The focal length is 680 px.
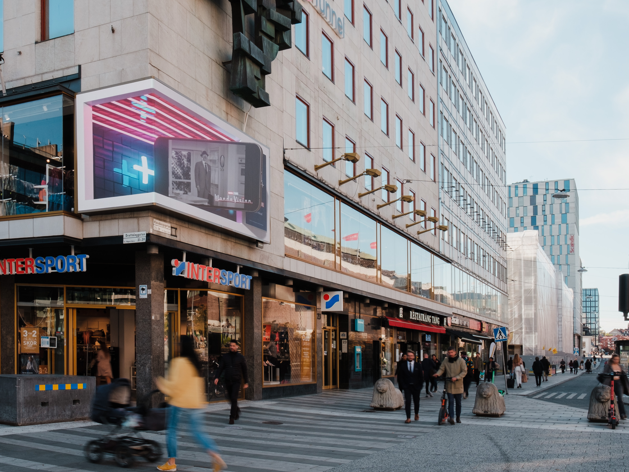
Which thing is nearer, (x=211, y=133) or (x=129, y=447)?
(x=129, y=447)

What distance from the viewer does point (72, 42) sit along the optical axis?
16.0 meters

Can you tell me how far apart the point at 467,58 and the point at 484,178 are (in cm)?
1217

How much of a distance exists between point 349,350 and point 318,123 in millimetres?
9660

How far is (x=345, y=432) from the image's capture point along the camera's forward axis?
44.8 feet

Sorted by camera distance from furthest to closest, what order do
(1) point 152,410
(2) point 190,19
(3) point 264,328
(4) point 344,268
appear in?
1. (4) point 344,268
2. (3) point 264,328
3. (2) point 190,19
4. (1) point 152,410

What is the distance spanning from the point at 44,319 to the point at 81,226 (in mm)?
3904

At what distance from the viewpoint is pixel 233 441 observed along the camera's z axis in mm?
11845

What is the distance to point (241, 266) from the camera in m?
20.1

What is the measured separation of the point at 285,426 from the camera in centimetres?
1443

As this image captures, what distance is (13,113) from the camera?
16273mm

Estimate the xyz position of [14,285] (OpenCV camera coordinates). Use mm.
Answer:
(-7979, 1313, 17668)

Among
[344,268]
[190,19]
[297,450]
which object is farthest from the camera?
[344,268]

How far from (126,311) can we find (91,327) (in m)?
1.51

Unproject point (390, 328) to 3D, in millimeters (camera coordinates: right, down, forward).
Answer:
(3984, 4853, 35540)

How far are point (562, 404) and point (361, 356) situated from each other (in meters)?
8.74

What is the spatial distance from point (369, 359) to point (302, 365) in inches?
286

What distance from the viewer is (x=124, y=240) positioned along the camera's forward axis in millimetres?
15066

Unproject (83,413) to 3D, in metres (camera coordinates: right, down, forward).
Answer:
(-4.77, 3.68, 13.80)

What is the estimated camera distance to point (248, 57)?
62.2 feet

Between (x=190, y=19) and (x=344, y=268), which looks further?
(x=344, y=268)

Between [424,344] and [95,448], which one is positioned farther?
[424,344]

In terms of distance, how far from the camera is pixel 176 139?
642 inches
